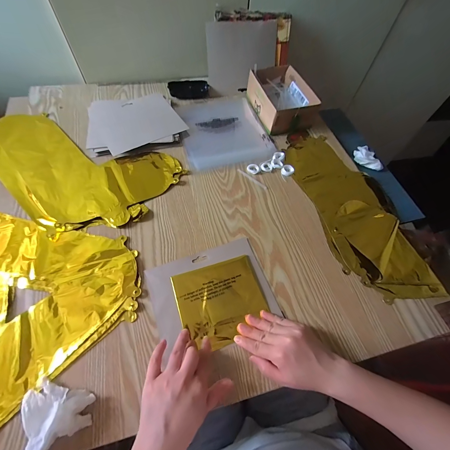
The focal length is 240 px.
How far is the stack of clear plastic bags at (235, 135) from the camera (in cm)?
61.4
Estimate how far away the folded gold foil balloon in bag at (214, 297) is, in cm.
39.5
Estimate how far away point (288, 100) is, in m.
0.61
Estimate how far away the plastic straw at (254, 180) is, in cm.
52.9
